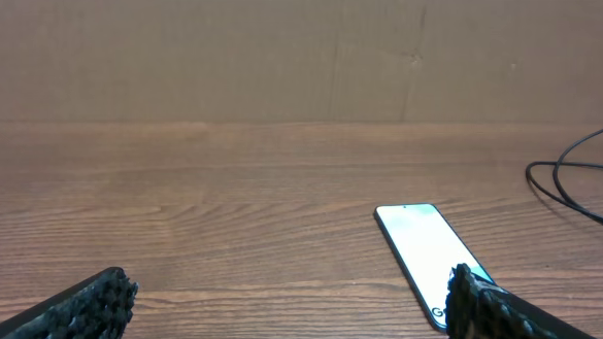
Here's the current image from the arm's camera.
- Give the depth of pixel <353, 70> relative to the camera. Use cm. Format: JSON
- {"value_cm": 59.9}
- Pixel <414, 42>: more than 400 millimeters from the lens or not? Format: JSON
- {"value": true}
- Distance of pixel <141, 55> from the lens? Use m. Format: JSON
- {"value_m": 0.544}
